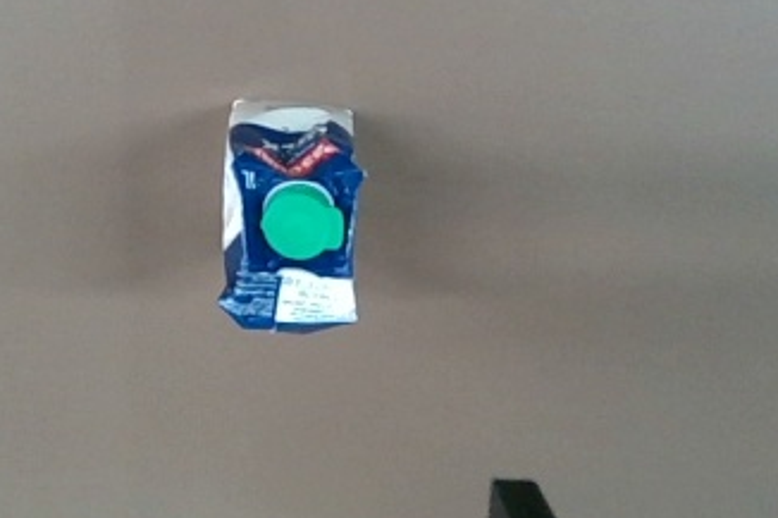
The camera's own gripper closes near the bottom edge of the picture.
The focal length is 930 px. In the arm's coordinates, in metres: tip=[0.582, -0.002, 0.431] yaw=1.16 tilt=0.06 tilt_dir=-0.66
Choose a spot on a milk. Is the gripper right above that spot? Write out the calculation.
Milk: at (287, 216)
Going straight down, the gripper lands at: (265, 205)
Error right in the picture ≈ 0.009 m
Error up in the picture ≈ -0.004 m
Picture right, in the arm's axes = (cos(yaw), sin(yaw)) = (cos(1.16), sin(1.16)) = (0.399, 0.917)
Picture up, in the arm's axes = (-sin(yaw), cos(yaw)) = (-0.917, 0.399)
Move = error right · picture right + error up · picture up = 0.009 · (0.399, 0.917) + (-0.004) · (-0.917, 0.399) = (0.007, 0.007) m
New position = tip + move = (0.582, -0.002) + (0.007, 0.007) = (0.589, 0.005) m
Length of the move = √(0.007² + 0.007²) = 0.010 m
Lined up (within 0.02 m)? 0.010 < 0.02, so yes
